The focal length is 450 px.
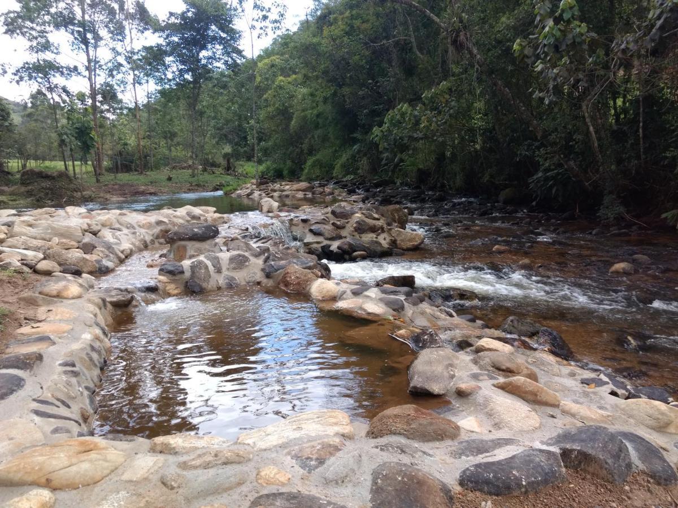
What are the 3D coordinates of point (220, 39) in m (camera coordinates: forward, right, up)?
(29.00, -7.58, 13.74)

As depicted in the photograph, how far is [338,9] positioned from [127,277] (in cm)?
1837

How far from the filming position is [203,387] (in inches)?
136

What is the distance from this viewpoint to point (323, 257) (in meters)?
9.24

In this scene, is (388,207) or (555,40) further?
(388,207)

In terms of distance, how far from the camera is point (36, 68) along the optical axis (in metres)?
25.3

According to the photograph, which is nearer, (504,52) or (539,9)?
(539,9)

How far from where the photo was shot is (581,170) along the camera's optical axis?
36.6ft

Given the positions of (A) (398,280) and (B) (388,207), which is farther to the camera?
(B) (388,207)

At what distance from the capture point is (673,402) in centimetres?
343

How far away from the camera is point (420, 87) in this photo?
1716cm

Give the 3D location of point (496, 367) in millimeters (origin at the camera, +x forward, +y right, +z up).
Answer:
(3463, 1204, -871)

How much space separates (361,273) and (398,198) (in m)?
10.0

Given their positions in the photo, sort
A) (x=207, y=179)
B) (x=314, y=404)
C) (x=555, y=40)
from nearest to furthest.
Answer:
(x=314, y=404)
(x=555, y=40)
(x=207, y=179)

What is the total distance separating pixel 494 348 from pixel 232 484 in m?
2.63

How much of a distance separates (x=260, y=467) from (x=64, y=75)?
3141cm

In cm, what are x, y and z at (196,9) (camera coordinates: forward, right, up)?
(2745, -862, 1485)

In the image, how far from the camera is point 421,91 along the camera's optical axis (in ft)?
56.2

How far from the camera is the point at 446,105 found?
1234 centimetres

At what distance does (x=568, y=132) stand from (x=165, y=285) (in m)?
9.58

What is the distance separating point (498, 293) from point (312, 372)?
401 cm

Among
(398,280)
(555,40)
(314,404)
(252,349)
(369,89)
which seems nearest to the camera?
(314,404)

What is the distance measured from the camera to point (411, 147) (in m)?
14.9
